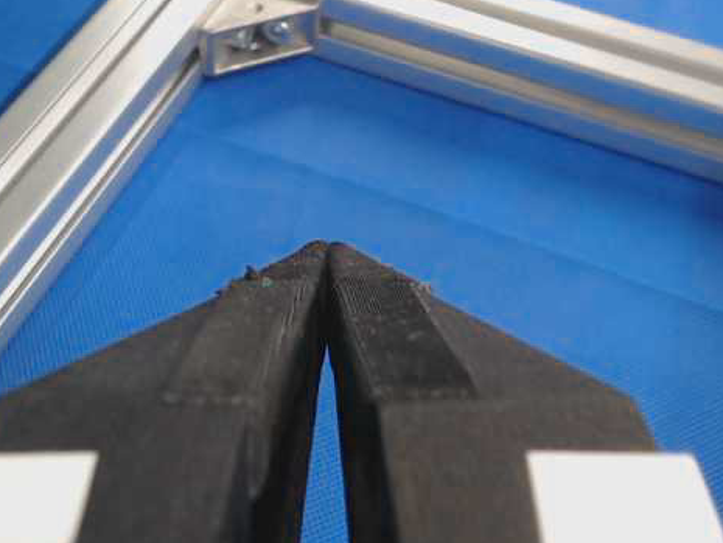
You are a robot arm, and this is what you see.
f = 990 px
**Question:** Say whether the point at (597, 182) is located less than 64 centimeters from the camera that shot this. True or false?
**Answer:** True.

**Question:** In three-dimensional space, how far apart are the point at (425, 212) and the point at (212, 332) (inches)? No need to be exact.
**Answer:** About 8 inches.

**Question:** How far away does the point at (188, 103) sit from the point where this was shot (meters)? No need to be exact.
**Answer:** I'd say 0.31 meters.

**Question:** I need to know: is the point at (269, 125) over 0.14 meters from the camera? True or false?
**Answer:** True.

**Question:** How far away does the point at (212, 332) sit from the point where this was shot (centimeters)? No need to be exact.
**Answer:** About 10 centimeters.

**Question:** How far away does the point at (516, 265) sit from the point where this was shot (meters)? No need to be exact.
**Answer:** 0.28 meters.

